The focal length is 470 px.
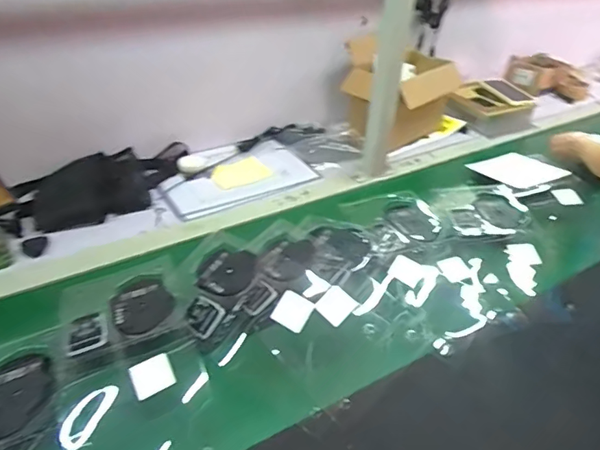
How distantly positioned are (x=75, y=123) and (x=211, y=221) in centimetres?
36.6

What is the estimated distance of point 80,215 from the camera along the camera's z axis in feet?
2.913

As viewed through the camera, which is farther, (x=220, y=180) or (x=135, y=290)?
(x=220, y=180)

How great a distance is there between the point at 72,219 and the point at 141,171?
167 millimetres

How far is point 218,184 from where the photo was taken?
3.177 ft

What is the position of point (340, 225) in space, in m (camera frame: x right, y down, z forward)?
(0.069, 0.002, 0.777)

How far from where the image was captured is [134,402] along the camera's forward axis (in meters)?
0.590

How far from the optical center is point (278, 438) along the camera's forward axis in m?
0.511

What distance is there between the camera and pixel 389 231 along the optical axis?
0.784m

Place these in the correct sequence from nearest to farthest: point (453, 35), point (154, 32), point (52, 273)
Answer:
1. point (52, 273)
2. point (154, 32)
3. point (453, 35)

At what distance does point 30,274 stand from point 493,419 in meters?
0.723

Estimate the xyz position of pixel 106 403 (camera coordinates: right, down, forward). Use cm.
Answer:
(-22.9, 21.2, 56.3)

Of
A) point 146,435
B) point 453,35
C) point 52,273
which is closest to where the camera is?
point 146,435

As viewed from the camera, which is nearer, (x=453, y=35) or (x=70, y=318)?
(x=70, y=318)

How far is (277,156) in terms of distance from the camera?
3.371 feet

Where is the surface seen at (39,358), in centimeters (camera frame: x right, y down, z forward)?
(-31.6, 16.2, 58.0)

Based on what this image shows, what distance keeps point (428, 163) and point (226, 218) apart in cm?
47.5

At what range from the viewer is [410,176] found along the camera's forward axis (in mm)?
989

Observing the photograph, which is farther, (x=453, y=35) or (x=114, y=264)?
(x=453, y=35)

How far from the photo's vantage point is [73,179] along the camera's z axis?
953 mm

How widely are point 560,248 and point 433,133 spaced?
1.476 ft

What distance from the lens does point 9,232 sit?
0.836 m

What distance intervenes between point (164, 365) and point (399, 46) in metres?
0.640
